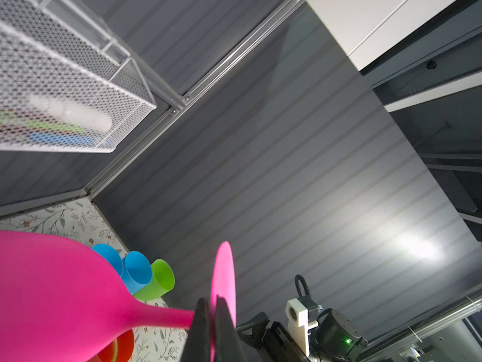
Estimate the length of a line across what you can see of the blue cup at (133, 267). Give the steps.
Physical size ≈ 8.2 cm
Edges: (125, 256), (145, 285)
Size in the image = √((145 − 125)² + (285 − 256)²) = 35 px
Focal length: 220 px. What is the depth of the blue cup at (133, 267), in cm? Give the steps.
Depth = focal length × physical size ÷ size in the image = 220 × 8.2 ÷ 35 = 51.5 cm
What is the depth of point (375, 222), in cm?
69.8
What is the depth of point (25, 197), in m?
0.585
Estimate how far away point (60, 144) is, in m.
0.258
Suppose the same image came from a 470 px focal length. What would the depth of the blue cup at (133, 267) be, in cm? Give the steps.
Depth = focal length × physical size ÷ size in the image = 470 × 8.2 ÷ 35 = 110.1 cm
